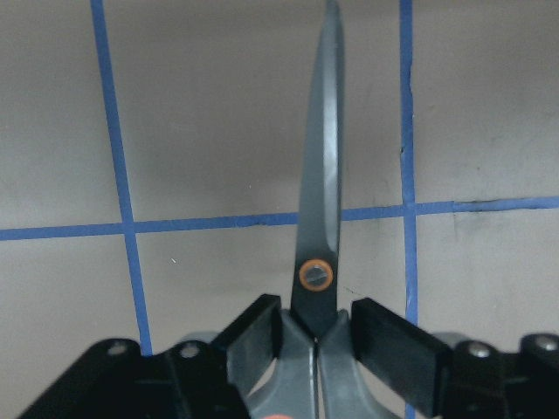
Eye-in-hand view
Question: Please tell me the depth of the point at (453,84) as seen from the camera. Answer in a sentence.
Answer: From the viewpoint of this photo, the point at (453,84) is 32.2 centimeters away.

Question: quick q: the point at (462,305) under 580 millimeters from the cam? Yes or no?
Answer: Yes.

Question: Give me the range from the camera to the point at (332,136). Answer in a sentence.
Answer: The camera sees the point at (332,136) at a depth of 13.9 centimeters.

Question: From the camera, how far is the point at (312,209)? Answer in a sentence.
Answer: The range from the camera to the point at (312,209) is 14.0 centimeters.

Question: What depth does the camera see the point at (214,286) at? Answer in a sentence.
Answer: The depth of the point at (214,286) is 34.0 centimeters.

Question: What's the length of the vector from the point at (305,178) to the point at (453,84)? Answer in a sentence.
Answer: The distance separating the point at (305,178) and the point at (453,84) is roughly 23.9 centimeters.

